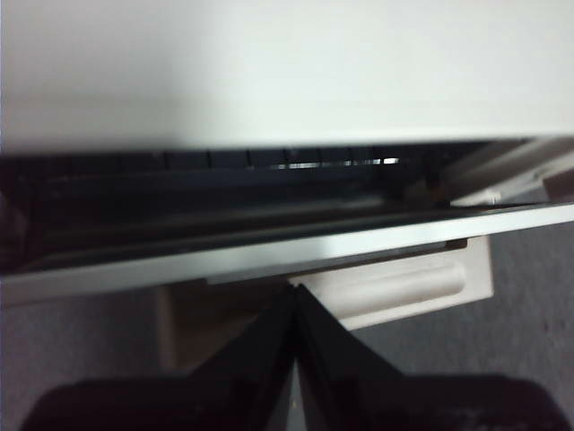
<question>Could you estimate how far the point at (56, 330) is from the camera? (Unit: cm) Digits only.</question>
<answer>27.0</answer>
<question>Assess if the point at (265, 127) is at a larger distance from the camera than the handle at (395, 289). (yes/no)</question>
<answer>No.</answer>
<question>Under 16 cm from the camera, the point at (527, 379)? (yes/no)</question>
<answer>No.</answer>
